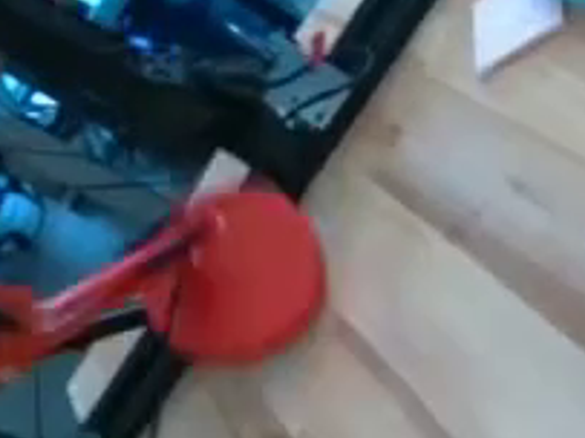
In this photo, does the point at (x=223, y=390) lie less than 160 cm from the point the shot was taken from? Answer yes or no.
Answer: Yes.
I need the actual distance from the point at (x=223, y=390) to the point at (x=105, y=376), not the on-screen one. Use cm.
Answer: 20.4
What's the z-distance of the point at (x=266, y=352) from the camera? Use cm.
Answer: 73.1
